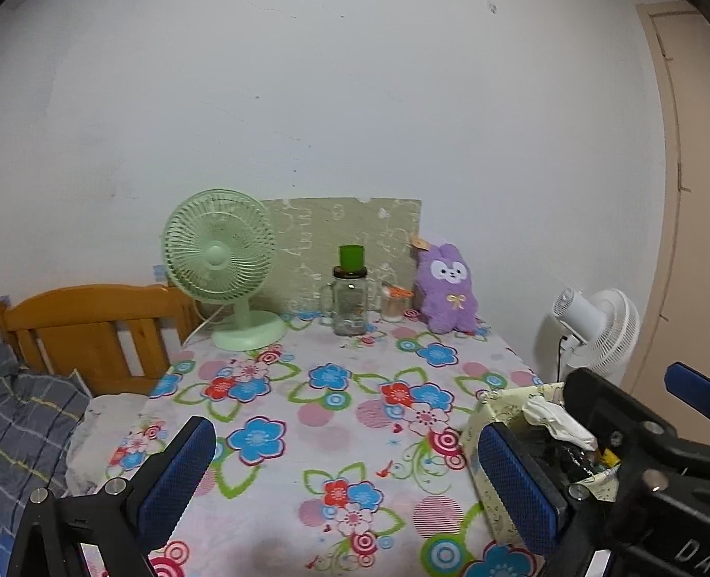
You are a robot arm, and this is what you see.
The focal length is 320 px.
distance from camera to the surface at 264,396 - 47 centimetres
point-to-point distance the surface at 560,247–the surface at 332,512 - 93 centimetres
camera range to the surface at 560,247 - 83 centimetres
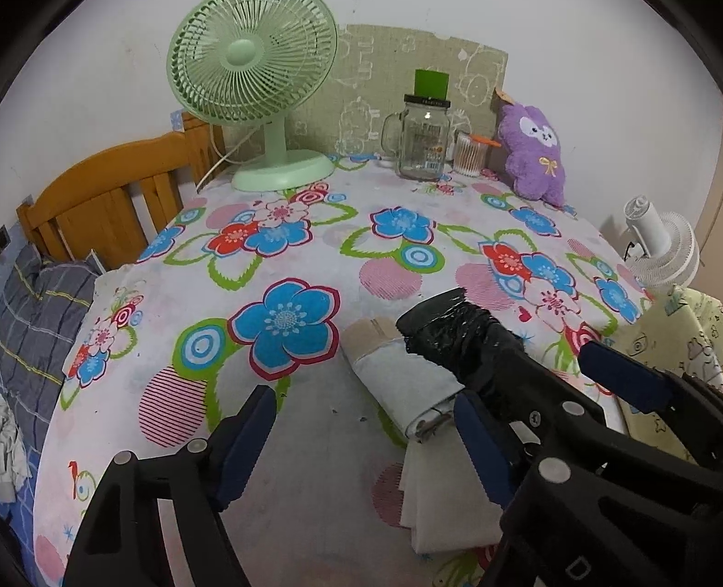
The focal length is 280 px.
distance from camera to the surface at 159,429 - 13 centimetres
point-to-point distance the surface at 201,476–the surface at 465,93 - 64 centimetres
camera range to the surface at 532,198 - 42 centimetres
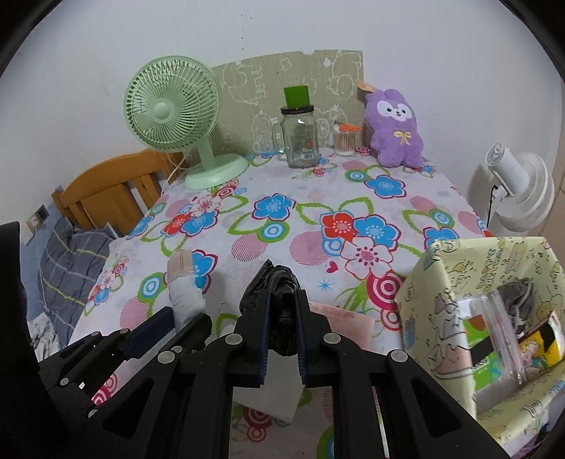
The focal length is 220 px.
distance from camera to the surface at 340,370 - 6 centimetres
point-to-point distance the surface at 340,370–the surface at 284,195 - 36 centimetres
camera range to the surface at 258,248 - 30 centimetres
